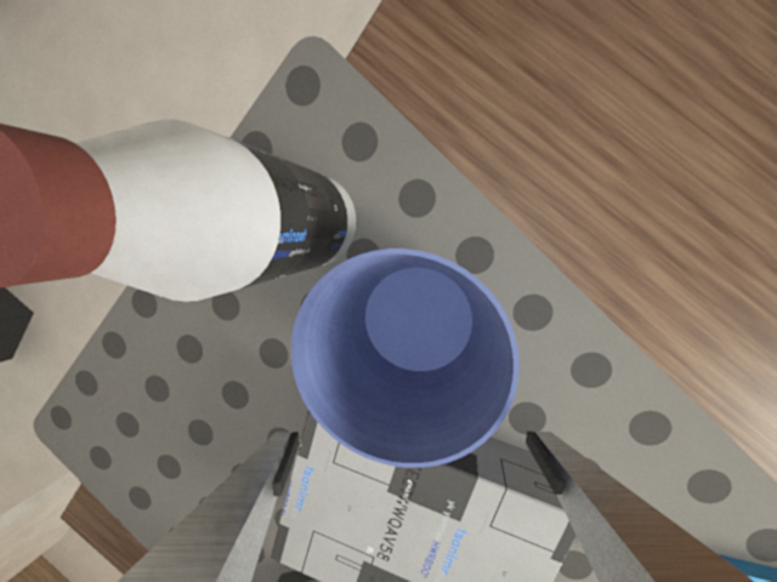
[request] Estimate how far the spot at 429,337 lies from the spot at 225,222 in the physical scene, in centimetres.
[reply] 13.4 centimeters
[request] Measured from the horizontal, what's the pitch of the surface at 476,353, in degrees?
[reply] 77 deg
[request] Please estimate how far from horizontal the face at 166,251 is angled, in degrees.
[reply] 65 deg
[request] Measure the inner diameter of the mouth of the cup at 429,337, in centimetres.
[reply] 8.7 centimeters
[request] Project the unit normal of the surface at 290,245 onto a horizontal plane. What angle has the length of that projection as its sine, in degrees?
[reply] 90 deg
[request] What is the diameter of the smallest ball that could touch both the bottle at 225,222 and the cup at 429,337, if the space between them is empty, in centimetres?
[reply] 1.3 centimeters
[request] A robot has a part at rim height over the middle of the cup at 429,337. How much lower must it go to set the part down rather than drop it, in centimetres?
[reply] 6.6 centimeters
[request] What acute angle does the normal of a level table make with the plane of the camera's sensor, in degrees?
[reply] 75 deg
